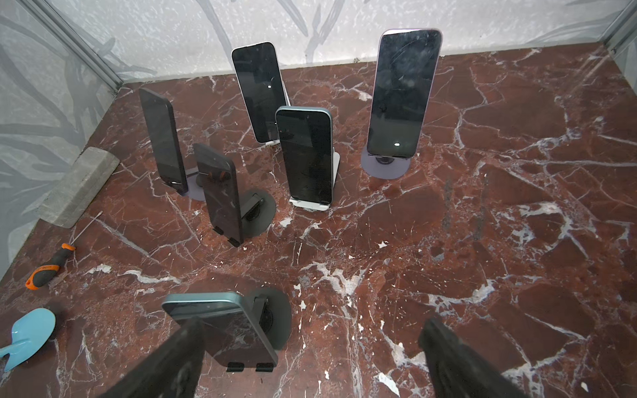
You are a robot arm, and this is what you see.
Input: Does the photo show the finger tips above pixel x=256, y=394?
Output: yes
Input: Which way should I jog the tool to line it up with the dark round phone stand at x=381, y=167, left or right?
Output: right
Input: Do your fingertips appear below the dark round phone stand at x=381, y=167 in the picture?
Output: yes
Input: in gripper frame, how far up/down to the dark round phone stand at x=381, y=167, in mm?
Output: 40 down
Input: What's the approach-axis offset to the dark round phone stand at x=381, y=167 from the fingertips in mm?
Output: 308
